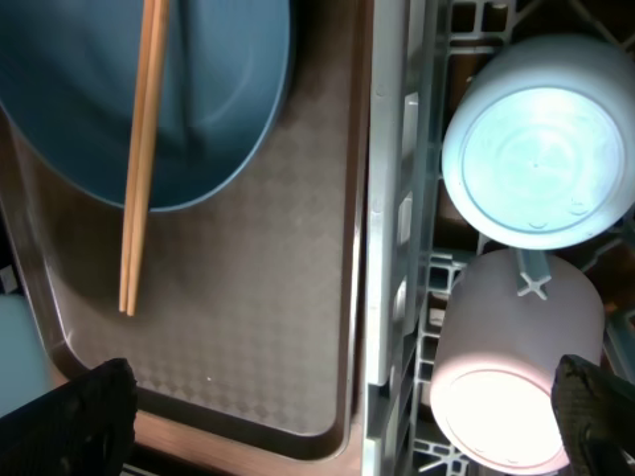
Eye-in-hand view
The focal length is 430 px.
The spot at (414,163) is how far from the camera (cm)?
17.2 cm
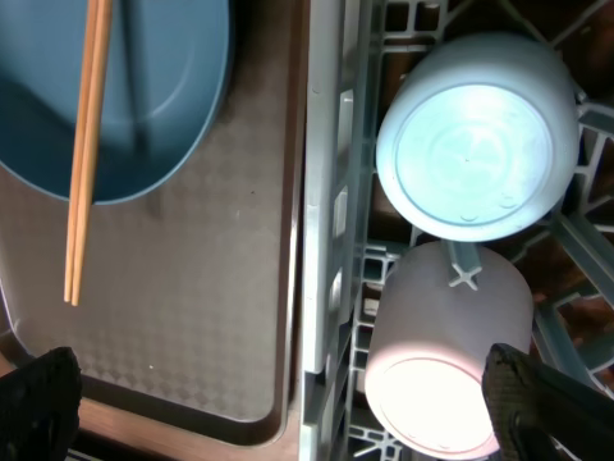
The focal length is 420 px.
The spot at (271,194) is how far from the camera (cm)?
26.1 cm
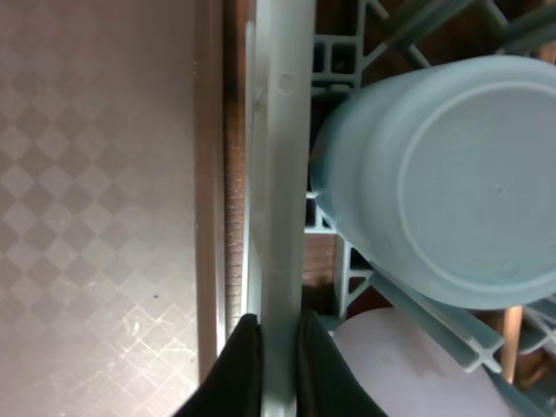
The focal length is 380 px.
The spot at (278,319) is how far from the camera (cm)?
8.2 cm
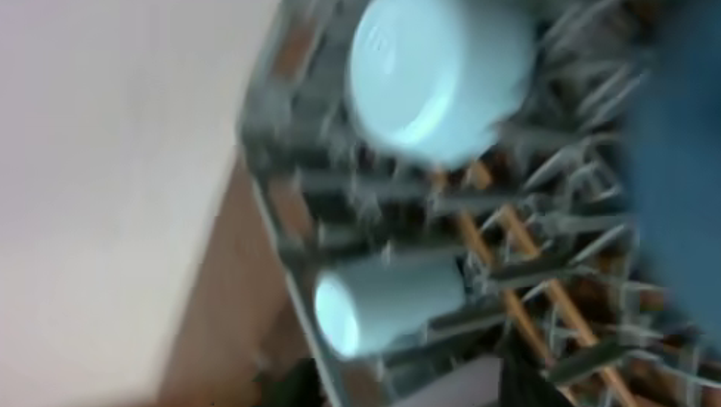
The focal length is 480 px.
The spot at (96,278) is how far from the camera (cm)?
81.3 cm
